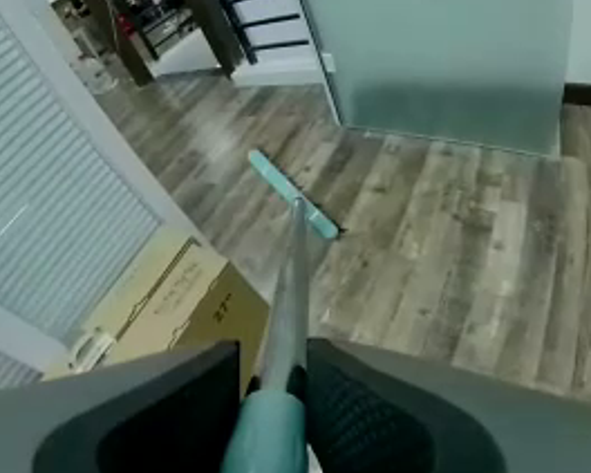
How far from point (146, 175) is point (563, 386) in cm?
111.6

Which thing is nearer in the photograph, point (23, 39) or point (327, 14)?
point (23, 39)

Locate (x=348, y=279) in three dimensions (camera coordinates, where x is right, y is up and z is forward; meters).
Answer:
(0.164, -0.135, 1.061)

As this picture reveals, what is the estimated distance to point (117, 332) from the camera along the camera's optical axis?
25.32 inches

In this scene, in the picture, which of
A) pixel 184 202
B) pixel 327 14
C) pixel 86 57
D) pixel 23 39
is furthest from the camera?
pixel 86 57

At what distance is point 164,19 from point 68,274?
402.9 cm

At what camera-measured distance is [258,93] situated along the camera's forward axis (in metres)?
1.999

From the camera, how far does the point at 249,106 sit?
192.3 centimetres

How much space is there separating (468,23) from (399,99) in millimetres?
420

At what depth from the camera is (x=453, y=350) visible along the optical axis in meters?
0.835

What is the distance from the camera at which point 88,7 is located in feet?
7.591

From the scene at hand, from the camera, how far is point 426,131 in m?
1.266

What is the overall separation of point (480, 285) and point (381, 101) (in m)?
0.799

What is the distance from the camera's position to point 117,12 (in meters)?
2.658

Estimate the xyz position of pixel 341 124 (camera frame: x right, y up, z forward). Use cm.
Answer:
(22.2, 52.4, 152.1)

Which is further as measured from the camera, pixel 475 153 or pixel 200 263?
pixel 475 153

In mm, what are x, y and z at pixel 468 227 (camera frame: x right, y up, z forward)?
(548, 16, 1012)

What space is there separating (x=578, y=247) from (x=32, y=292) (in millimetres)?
1398

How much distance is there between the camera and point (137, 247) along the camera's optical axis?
81.5 centimetres

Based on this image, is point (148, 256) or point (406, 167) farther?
point (406, 167)

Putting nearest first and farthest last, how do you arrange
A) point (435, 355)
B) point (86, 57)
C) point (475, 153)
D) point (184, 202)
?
point (435, 355), point (475, 153), point (184, 202), point (86, 57)

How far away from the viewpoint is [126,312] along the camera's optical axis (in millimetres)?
668

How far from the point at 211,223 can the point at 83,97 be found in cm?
88.1
